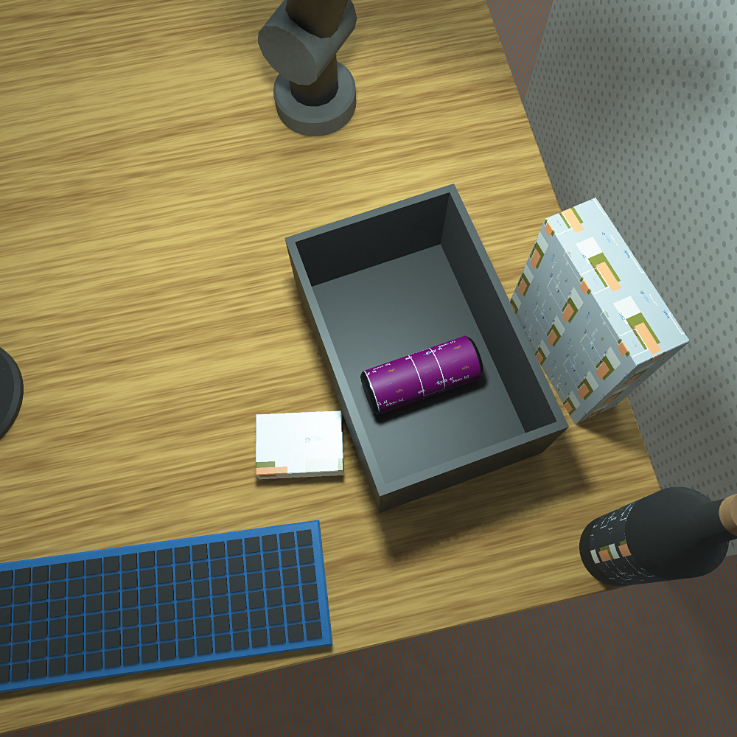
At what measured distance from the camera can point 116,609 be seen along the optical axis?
2.450 feet

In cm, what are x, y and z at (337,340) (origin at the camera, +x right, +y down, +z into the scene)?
(-3.7, -3.4, 85.7)

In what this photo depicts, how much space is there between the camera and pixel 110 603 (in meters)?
0.746

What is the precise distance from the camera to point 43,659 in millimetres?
731

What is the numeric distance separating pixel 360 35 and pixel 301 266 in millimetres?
454

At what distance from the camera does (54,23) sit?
1029 millimetres

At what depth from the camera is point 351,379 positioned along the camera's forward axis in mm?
841

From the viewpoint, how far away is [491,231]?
90.8 centimetres

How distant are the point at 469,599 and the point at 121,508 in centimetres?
39.9

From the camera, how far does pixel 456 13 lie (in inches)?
40.47

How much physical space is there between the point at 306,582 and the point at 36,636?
0.286 meters

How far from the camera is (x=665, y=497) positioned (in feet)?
1.952

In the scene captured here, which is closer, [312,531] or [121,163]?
[312,531]

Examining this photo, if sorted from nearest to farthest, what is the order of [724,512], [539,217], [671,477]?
1. [724,512]
2. [539,217]
3. [671,477]

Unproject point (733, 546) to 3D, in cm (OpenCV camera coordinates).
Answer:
(67.0, 32.7, 129.4)

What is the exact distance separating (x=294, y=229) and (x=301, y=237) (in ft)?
0.480

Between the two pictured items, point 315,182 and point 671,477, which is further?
point 671,477
